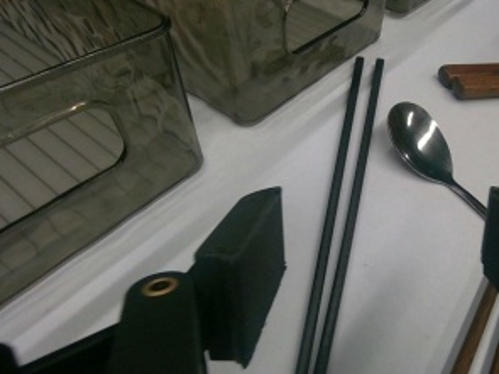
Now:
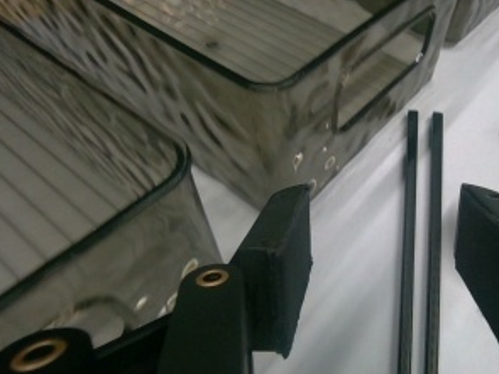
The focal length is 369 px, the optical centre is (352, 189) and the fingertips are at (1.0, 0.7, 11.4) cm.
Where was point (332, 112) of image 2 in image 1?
[282, 35]
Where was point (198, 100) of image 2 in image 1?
[180, 20]
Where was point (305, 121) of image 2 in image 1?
[258, 32]
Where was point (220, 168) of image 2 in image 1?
[200, 83]
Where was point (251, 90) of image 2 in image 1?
out of view
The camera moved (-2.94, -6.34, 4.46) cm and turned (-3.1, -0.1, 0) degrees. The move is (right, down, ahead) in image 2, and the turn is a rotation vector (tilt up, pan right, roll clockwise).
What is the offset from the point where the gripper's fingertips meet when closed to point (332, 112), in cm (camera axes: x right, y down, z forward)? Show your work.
In image 1: (282, 35)
Lens distortion: small
Without the rotation = (282, 35) rotated by (3.1, 0.1, 0) degrees = (281, 11)
Shift in y = 11 - 112 = -101 px
Pixels from centre = 11 - 189 = -178 px
Depth = (focal length * move down - pixels from centre * move ahead) / shift = (369 * (-6.34) - (-178) * 4.46) / (-101) = (-2339.46 - (-793.88)) / (-101) = -1545.58 / (-101) = 15.3 cm
Right of the camera = (x - centre x) * depth / focal length = (332 - 352) * 15.3 / 369 = -0.8 cm
Down from the camera = (y - centre y) * depth / focal length = (112 - 189) * 15.3 / 369 = -3.2 cm
From the fingertips = (right, down, depth) - fingertips = (-0.8, -3.2, 15.3) - (1.0, 0.7, 11.4) = (-1.8, -3.9, 3.9) cm
Would closing now pinch that exact spot? no
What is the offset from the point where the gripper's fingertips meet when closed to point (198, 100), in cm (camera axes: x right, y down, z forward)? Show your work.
In image 1: (180, 20)
Lens distortion: small
Without the rotation = (180, 20) rotated by (3.1, 0.1, 0) degrees = (176, -5)
Shift in y = -5 - 100 = -105 px
Pixels from centre = -5 - 189 = -194 px
Depth = (focal length * move down - pixels from centre * move ahead) / shift = (369 * (-6.34) - (-194) * 4.46) / (-105) = (-2339.46 - (-865.24)) / (-105) = -1474.22 / (-105) = 14.0 cm
Right of the camera = (x - centre x) * depth / focal length = (198 - 352) * 14.0 / 369 = -5.8 cm
Down from the camera = (y - centre y) * depth / focal length = (100 - 189) * 14.0 / 369 = -3.4 cm
From the fingertips = (right, down, depth) - fingertips = (-5.8, -3.4, 14.0) - (1.0, 0.7, 11.4) = (-6.8, -4.1, 2.6) cm
Would closing now pinch that exact spot? no
